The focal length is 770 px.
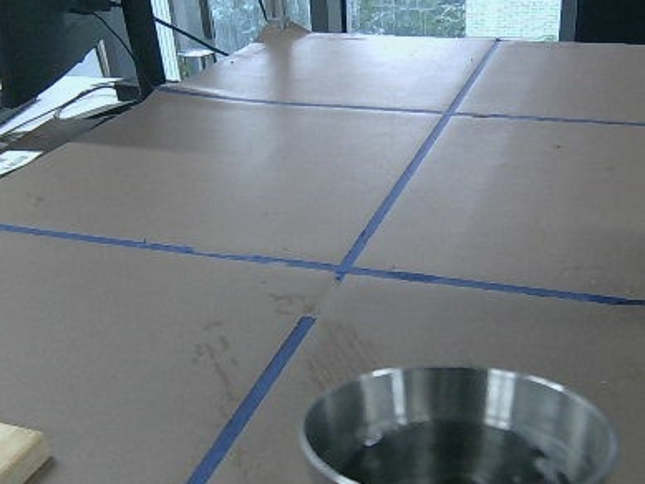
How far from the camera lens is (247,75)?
3.713ft

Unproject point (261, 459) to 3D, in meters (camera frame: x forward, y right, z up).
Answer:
(0.414, -0.033, -0.118)

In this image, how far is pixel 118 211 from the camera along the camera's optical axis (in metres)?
0.723

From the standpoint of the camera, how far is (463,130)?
0.871 meters

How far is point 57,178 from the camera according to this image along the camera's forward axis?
0.809 metres

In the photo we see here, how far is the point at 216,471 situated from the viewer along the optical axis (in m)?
0.409

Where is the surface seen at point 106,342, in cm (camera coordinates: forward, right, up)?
(53.0, -14.5, -6.8)

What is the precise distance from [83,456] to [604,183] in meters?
0.519

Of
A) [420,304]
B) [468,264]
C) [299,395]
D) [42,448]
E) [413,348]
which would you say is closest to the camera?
[42,448]

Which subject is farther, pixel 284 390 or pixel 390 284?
pixel 390 284

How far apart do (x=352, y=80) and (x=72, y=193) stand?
17.84 inches

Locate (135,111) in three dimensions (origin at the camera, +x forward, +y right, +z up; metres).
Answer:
(0.999, -0.233, 0.162)

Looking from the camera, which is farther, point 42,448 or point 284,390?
point 284,390

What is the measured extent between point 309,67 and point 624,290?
2.355 ft

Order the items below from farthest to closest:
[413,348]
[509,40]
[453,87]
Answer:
[509,40]
[453,87]
[413,348]

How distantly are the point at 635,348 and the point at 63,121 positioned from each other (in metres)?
0.856

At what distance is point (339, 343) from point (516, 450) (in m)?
0.381

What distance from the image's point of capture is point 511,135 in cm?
85.0

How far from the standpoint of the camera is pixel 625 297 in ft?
1.745

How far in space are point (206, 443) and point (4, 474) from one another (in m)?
0.101

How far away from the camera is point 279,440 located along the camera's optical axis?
0.427m

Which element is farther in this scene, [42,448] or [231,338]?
[231,338]

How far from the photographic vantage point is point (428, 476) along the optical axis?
133 millimetres
